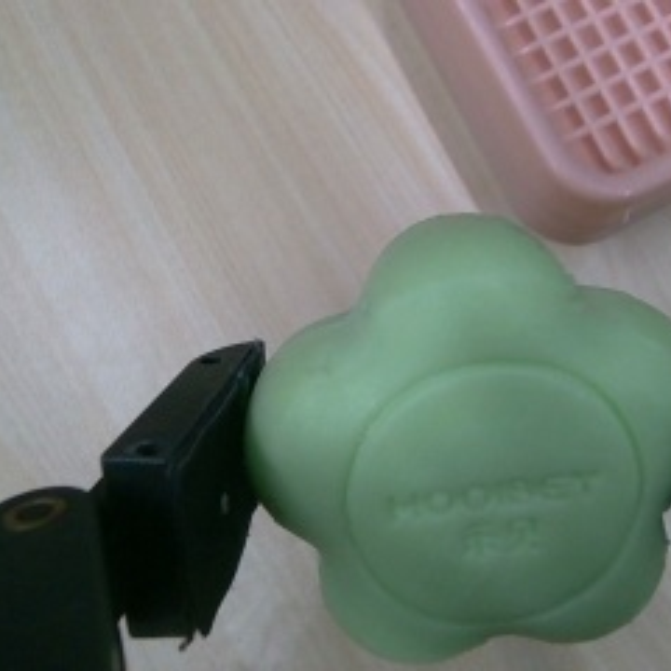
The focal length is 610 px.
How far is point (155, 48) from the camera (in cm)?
19.0
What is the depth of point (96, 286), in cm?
18.0
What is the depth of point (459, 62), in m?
0.175
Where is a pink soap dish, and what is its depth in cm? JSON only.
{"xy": [622, 93], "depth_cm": 17.9}
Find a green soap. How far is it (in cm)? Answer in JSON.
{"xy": [482, 415], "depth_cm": 6.8}
